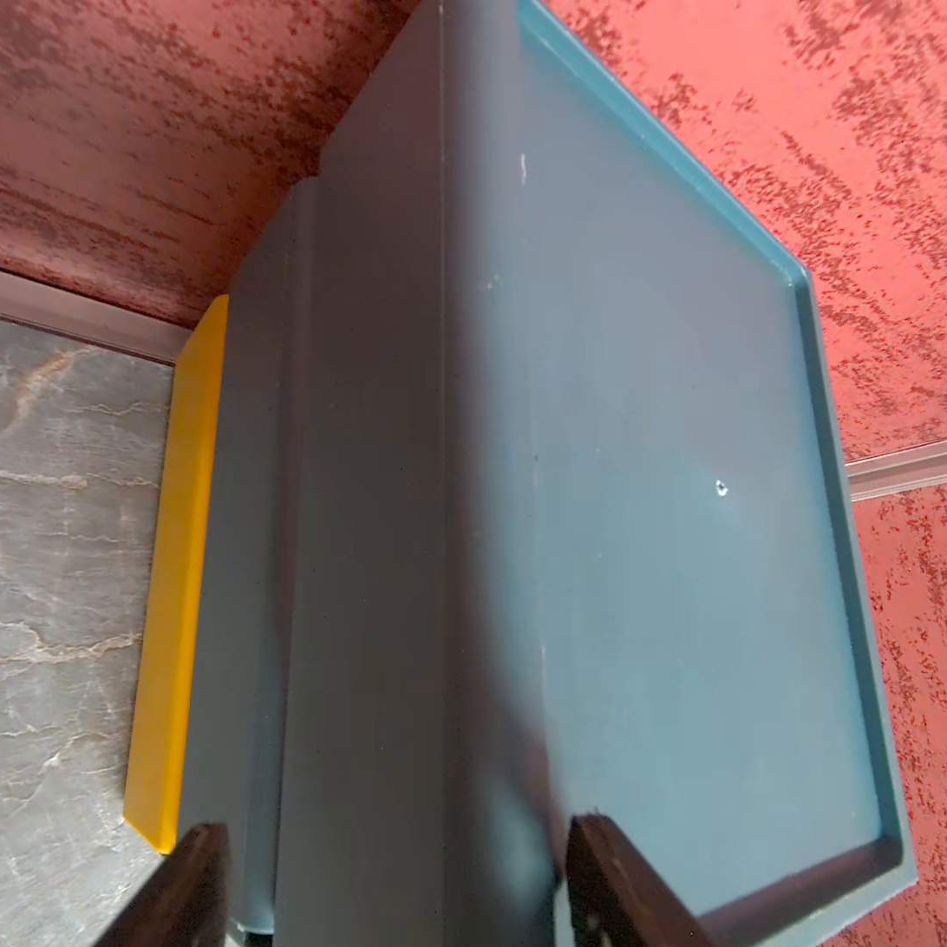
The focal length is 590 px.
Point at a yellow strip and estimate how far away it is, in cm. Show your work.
Position in the image: (173, 586)
Edges: (148, 840), (203, 316)
Size in pixels = √((203 − 148)² + (840 − 316)²) = 527 px
True size ≈ 19.9 cm
Distance = focal length × true size ÷ size in pixels = 590 × 19.9 ÷ 527 = 22.3 cm
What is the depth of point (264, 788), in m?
0.143
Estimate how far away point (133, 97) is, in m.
0.202
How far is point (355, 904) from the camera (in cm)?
10.6
